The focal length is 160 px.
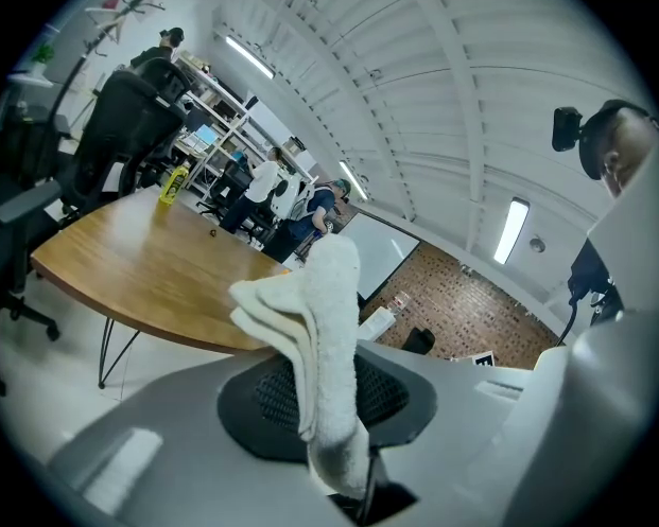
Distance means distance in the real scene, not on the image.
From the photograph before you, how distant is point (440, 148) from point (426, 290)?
7.781 feet

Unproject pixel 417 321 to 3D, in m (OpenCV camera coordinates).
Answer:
(1.596, 1.055, 2.614)

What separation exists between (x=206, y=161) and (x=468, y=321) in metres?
5.391

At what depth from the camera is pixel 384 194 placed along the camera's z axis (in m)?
3.924

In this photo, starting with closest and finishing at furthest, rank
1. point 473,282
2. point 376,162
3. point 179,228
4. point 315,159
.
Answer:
point 179,228 < point 473,282 < point 376,162 < point 315,159

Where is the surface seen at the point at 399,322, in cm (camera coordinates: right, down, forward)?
(131.2, 111.1, 277.4)

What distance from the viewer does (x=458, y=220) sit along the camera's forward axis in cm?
247.6

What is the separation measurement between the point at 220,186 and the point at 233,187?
0.235m

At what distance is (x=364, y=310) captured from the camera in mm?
3245

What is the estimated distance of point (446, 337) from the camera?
7.336ft

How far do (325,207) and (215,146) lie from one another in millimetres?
2637

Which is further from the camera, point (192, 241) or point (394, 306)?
point (394, 306)

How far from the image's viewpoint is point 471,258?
8.356 feet

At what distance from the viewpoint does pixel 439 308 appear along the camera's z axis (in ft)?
8.252

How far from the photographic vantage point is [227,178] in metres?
2.023

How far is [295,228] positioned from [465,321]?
9.924 ft

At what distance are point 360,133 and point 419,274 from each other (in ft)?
9.857

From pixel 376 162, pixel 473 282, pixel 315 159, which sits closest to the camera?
pixel 473 282

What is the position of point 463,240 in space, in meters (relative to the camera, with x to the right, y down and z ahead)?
(2.781, -0.484, 2.781)

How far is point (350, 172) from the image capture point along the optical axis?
3338mm

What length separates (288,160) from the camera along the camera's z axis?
10.324 feet

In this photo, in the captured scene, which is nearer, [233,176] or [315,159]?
[233,176]

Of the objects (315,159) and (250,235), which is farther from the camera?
(315,159)
